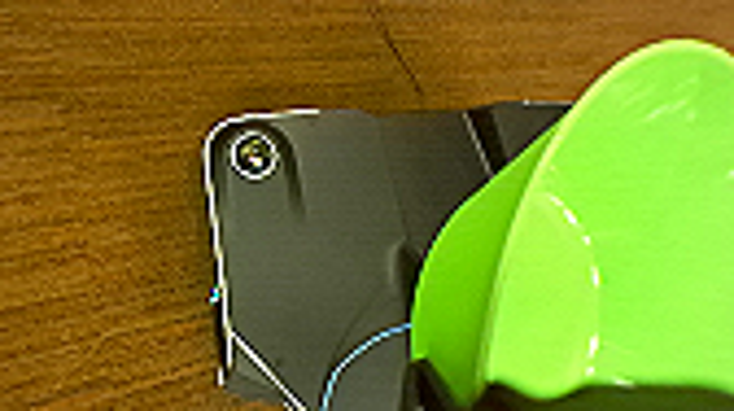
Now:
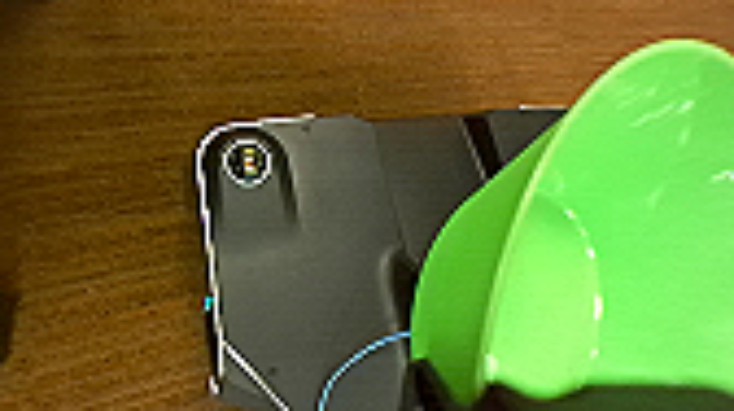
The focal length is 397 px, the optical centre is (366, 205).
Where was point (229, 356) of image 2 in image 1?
[238, 347]
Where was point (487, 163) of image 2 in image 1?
[491, 158]
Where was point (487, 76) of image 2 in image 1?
[490, 70]
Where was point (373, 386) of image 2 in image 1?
[379, 378]
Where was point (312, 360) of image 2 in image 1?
[318, 352]
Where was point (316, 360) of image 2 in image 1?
[323, 352]
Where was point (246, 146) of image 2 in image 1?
[253, 137]
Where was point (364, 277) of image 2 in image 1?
[370, 270]
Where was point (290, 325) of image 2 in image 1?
[297, 317]
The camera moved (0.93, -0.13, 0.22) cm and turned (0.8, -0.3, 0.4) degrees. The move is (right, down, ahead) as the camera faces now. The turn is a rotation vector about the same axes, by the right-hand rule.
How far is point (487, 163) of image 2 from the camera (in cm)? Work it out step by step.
Same point in image 1: (491, 158)
Lens distortion: small
With the camera's turn undone = (491, 158) rotated by (-0.8, 0.3, -0.4) degrees = (493, 163)
Shift in x = 493 - 487 = 6 px, too small to triangulate
Depth ≈ 60.9 cm
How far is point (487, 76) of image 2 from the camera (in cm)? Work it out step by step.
Same point in image 1: (490, 70)
Lens distortion: small
With the camera's turn undone = (490, 70) rotated by (-0.8, 0.3, -0.4) degrees = (491, 75)
Shift in x = 491 - 487 = 4 px, too small to triangulate
Depth ≈ 82.4 cm
